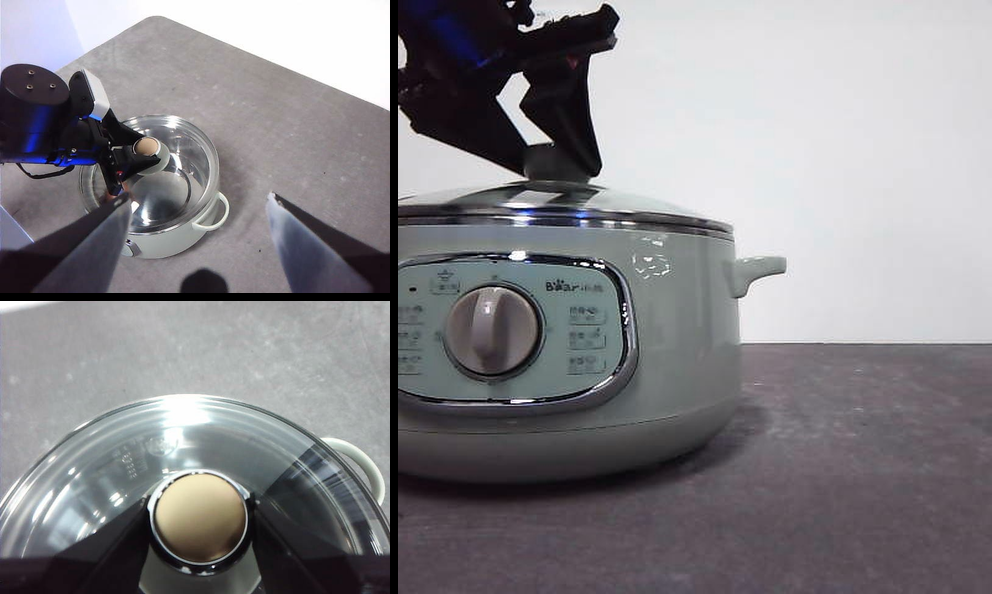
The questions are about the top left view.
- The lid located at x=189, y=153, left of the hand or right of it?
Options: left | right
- left
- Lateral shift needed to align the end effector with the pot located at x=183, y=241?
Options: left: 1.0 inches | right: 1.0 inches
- left: 1.0 inches
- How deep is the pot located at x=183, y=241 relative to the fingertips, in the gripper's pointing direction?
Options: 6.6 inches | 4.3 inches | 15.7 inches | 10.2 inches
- 10.2 inches
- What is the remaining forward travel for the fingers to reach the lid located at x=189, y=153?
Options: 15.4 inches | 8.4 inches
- 15.4 inches
